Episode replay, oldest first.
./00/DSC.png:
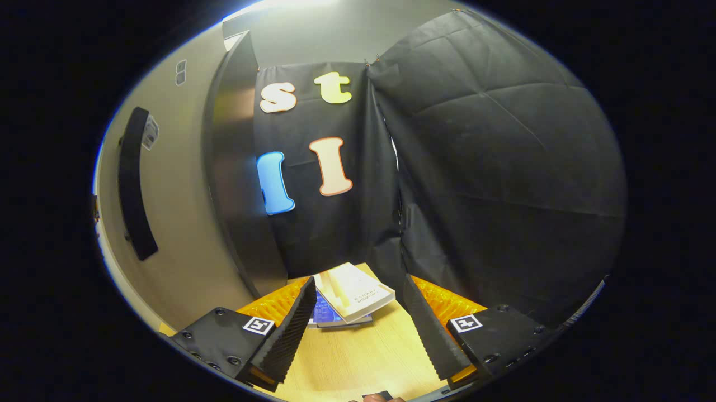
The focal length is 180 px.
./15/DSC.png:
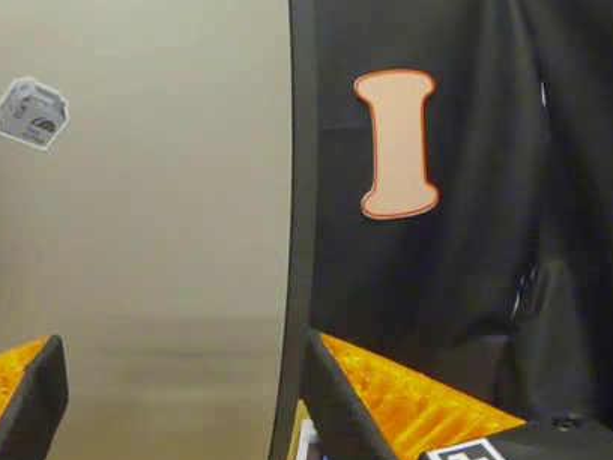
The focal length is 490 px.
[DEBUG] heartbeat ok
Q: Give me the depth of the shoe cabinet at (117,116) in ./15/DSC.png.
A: The shoe cabinet at (117,116) in ./15/DSC.png is at a depth of 25 centimetres.
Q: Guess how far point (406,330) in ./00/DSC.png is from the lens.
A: Looking through the camera, point (406,330) in ./00/DSC.png is about 36 centimetres away.
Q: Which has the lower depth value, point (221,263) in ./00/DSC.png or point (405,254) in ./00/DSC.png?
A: Comparing point (221,263) in ./00/DSC.png and point (405,254) in ./00/DSC.png, the smaller distance from the camera belongs to point (221,263) in ./00/DSC.png.
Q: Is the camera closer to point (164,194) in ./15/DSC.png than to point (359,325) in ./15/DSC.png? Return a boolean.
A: true
